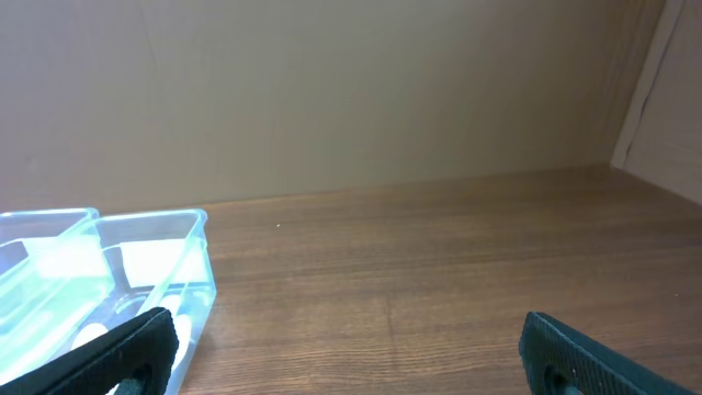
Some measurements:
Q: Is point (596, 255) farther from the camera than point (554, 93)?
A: no
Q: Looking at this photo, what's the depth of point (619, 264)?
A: 400 mm
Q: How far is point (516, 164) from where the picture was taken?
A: 644 mm
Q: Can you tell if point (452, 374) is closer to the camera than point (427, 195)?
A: yes
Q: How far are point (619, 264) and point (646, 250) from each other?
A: 53 mm
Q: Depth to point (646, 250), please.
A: 419 mm
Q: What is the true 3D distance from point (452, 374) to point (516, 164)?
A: 465 mm
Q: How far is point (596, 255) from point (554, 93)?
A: 302 mm
